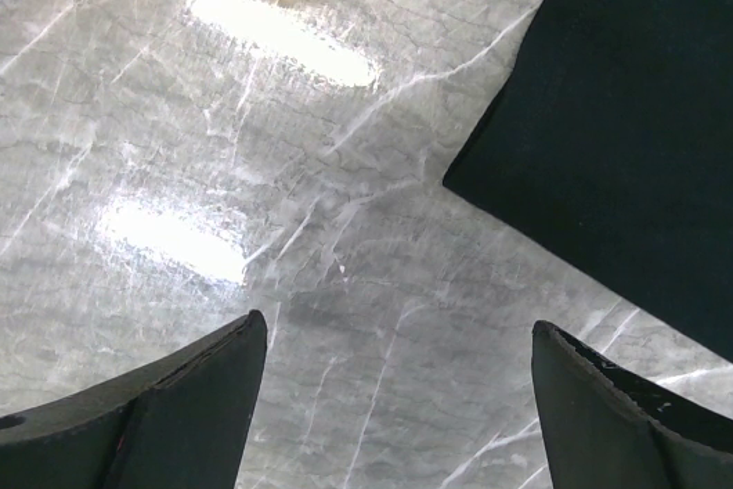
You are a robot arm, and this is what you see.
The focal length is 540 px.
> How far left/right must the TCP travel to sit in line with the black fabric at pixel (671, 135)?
Best guess: 0.105 m right.
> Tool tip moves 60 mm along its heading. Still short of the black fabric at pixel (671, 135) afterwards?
yes
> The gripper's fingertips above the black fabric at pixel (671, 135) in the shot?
No.
